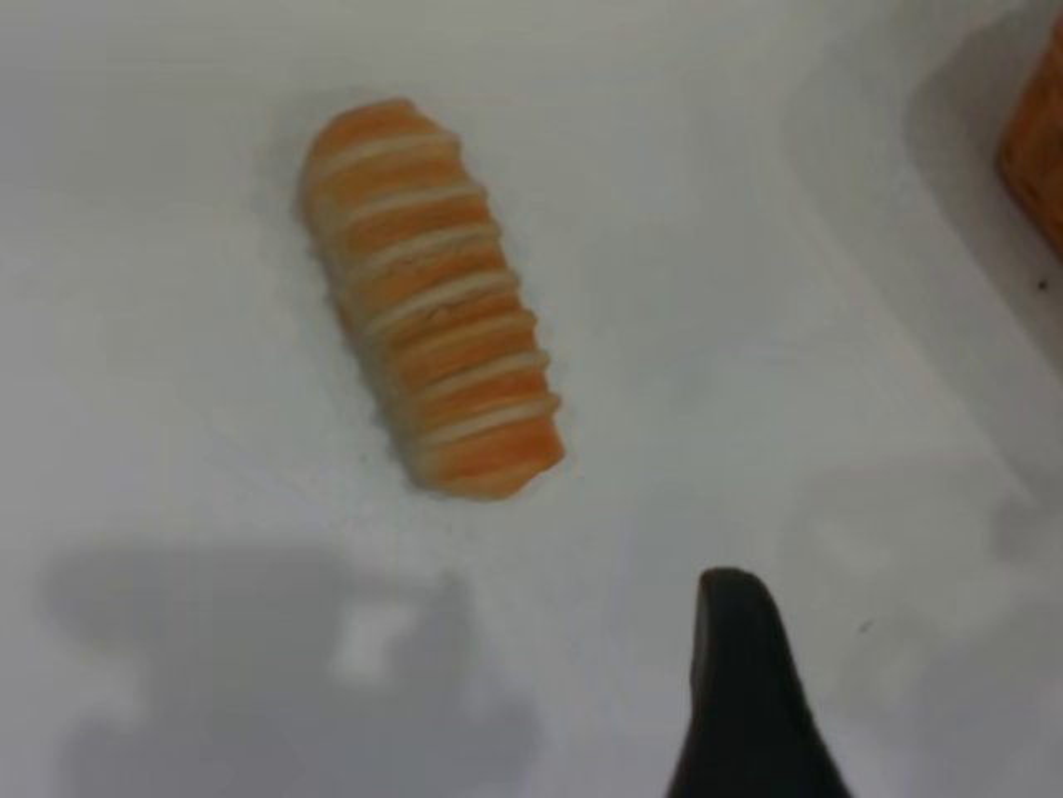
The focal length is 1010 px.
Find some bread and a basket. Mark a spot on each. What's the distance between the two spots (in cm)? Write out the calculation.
Bread: at (427, 293), depth ≈ 28.5 cm
Basket: at (1037, 150), depth ≈ 36.8 cm
Difference in the image plane ≈ 21.8 cm
Depth difference = 36.8 - 28.5 = 8.3 cm
Total distance = √(difference in the image plane² + depth difference²) = √(21.8² + 8.3²) = 23.3 cm
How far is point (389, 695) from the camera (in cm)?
31.4
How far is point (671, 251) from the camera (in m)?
0.369
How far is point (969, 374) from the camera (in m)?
0.391
